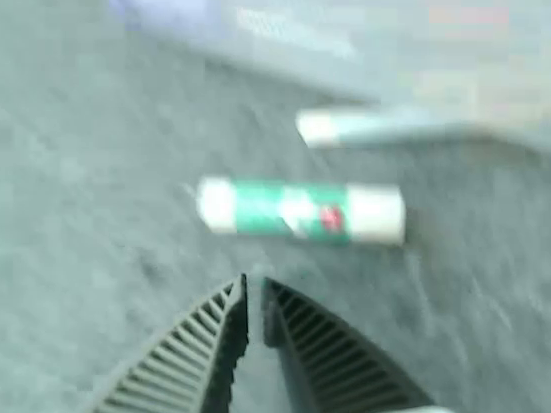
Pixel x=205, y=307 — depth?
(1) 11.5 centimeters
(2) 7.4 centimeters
1
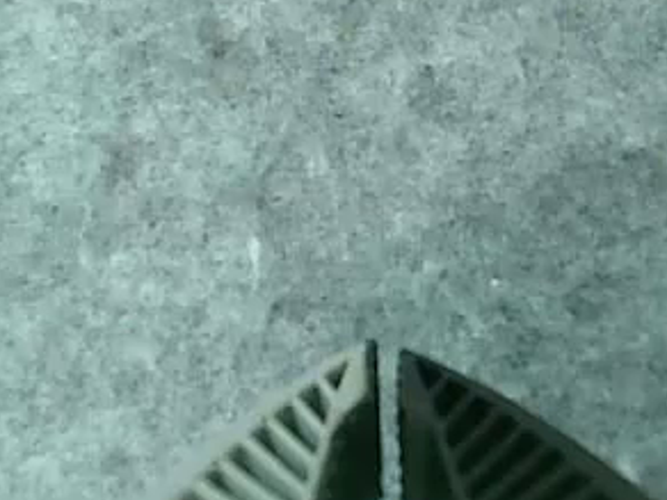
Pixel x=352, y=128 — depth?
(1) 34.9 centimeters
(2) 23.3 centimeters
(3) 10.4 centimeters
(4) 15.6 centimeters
4
